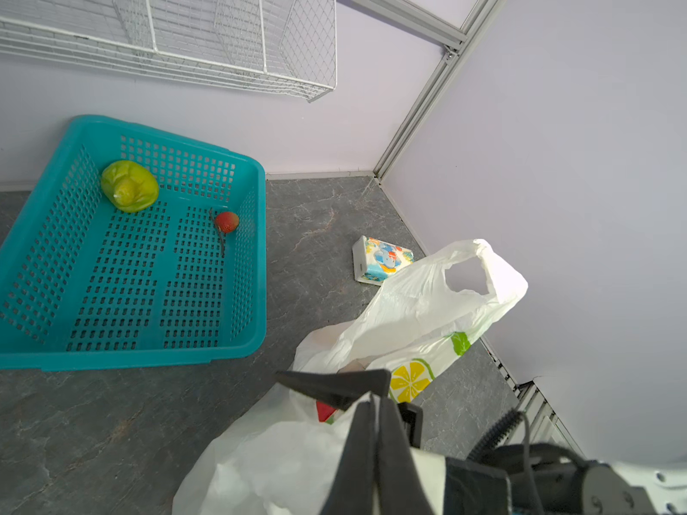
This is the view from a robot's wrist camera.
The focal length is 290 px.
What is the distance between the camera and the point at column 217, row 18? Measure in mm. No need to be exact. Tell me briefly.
Looks like 434 millimetres.
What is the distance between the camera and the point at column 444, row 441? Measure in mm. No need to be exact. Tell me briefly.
Looks like 535 millimetres.
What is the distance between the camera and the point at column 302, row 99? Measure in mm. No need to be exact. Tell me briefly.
Looks like 615 millimetres.
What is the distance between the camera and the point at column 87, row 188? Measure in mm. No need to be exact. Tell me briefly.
Looks like 459 millimetres.
